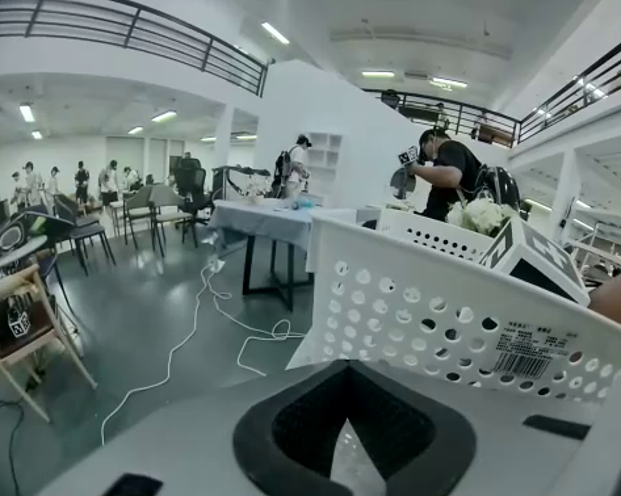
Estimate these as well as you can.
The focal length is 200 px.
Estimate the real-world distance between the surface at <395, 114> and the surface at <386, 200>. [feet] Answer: approximately 5.1 feet
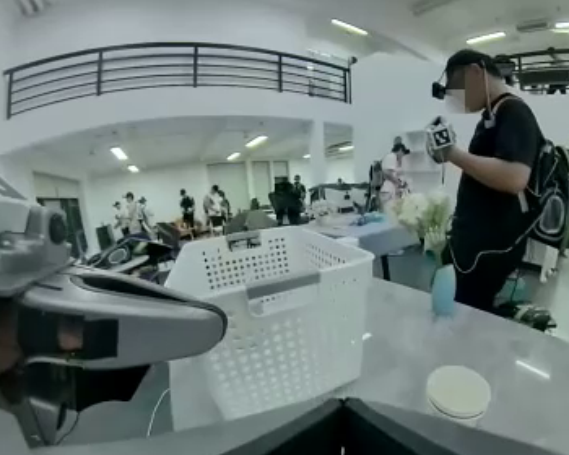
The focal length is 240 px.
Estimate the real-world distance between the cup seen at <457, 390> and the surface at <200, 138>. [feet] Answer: approximately 17.7 feet
